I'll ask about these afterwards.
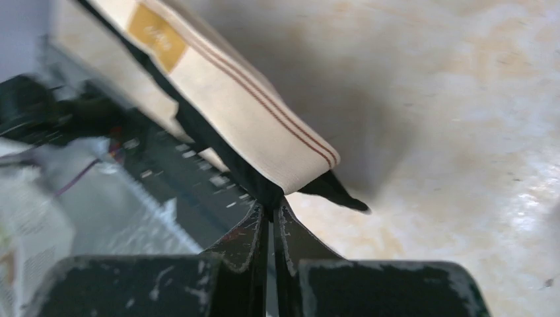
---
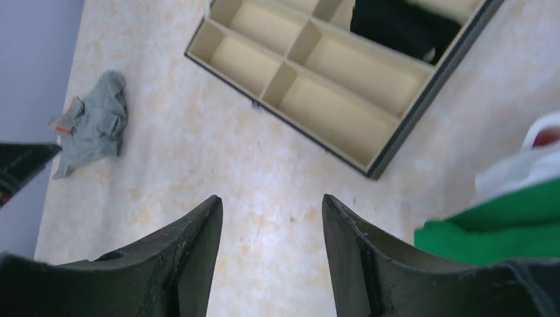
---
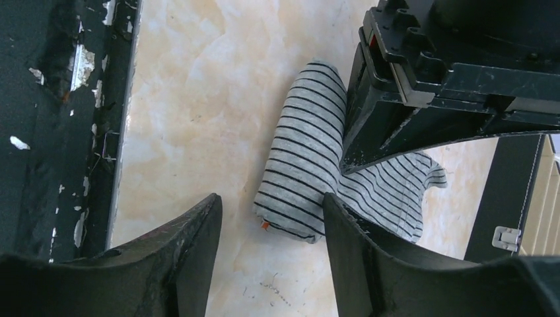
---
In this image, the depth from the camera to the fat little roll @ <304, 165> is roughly 15.2 centimeters.
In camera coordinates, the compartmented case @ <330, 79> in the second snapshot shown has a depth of 36.8 centimeters.
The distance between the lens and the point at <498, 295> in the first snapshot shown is 21.3 centimeters.
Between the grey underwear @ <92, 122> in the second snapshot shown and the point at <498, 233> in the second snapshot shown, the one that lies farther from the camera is the grey underwear @ <92, 122> in the second snapshot shown.
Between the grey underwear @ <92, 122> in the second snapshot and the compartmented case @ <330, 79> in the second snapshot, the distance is 51.9 centimeters.
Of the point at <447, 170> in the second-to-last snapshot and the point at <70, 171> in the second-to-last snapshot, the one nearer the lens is the point at <447, 170> in the second-to-last snapshot.
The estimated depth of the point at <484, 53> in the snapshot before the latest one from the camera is 29.6 centimeters.
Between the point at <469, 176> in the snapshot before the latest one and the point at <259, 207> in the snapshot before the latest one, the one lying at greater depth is the point at <259, 207> in the snapshot before the latest one.
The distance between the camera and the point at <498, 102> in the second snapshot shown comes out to 28.5 centimeters.
